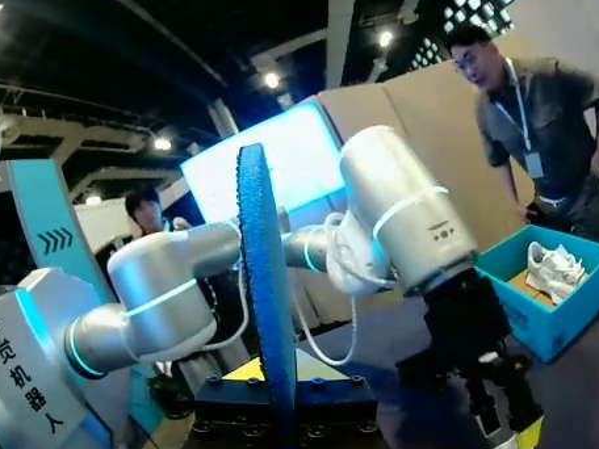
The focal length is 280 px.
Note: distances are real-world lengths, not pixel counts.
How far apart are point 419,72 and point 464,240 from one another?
2484mm

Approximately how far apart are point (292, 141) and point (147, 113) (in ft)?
12.955

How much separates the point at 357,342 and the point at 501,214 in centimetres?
215.2

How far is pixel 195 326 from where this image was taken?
0.347 metres

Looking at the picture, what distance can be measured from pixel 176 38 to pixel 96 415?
435.7cm

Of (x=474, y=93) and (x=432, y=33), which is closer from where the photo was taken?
(x=474, y=93)

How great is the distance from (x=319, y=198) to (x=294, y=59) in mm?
4091

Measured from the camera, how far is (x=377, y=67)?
5007 mm

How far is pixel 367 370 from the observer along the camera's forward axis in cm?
67.7

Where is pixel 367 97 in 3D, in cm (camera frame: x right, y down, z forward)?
(55.4, -104.0, 204.6)

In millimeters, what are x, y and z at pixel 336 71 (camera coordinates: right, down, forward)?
(778, -3112, 4966)

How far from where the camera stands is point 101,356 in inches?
12.77

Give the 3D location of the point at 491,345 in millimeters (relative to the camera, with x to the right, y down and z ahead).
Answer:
(176, 104, 187)

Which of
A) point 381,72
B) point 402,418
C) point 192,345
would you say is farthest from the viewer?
point 381,72

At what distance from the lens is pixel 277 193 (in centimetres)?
187.9

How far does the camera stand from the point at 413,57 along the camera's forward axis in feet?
15.380

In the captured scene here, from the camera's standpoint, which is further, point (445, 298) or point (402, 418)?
point (402, 418)

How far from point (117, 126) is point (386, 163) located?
543.2 cm

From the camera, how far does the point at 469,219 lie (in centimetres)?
216.7

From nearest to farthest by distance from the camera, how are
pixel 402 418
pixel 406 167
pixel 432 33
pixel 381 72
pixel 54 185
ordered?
pixel 406 167 → pixel 402 418 → pixel 54 185 → pixel 432 33 → pixel 381 72

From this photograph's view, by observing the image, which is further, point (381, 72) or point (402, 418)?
point (381, 72)

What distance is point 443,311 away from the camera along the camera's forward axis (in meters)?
0.220

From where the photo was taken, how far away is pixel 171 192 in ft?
7.908
